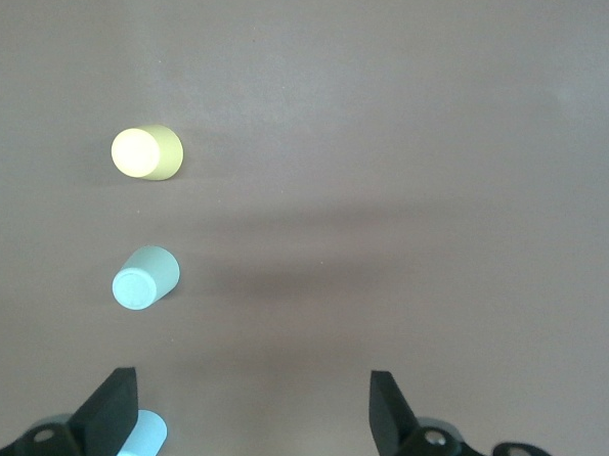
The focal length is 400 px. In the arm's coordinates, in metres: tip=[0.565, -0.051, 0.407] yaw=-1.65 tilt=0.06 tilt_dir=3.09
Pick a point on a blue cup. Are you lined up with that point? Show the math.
Blue cup: pixel (148, 275)
Where the gripper would land: (273, 226)
Gap right in the image ≈ -0.156 m
Gap up in the image ≈ -0.048 m
Image right, in the arm's axes = (cos(yaw), sin(yaw)) = (cos(-1.65), sin(-1.65)) = (-0.079, -0.997)
Image up, in the arm's axes = (-sin(yaw), cos(yaw)) = (0.997, -0.079)
Move = gap right · image right + gap up · image up = -0.156 · (-0.079, -0.997) + (-0.048) · (0.997, -0.079) = (-0.036, 0.159) m
Target = tip + move = (0.565, -0.051) + (-0.036, 0.159) = (0.529, 0.108) m
Distance to move = √((-0.036)² + 0.159²) = 0.163 m
Lined up (within 0.02 m)? 0.163 ≥ 0.02, so no
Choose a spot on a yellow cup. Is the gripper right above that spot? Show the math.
Yellow cup: pixel (148, 151)
Where the gripper would land: (273, 226)
Gap right in the image ≈ -0.143 m
Gap up in the image ≈ 0.103 m
Image right, in the arm's axes = (cos(yaw), sin(yaw)) = (cos(-1.65), sin(-1.65)) = (-0.079, -0.997)
Image up, in the arm's axes = (-sin(yaw), cos(yaw)) = (0.997, -0.079)
Move = gap right · image right + gap up · image up = -0.143 · (-0.079, -0.997) + 0.103 · (0.997, -0.079) = (0.114, 0.134) m
Target = tip + move = (0.565, -0.051) + (0.114, 0.134) = (0.679, 0.083) m
Distance to move = √(0.114² + 0.134²) = 0.176 m
Lined up (within 0.02 m)? 0.176 ≥ 0.02, so no
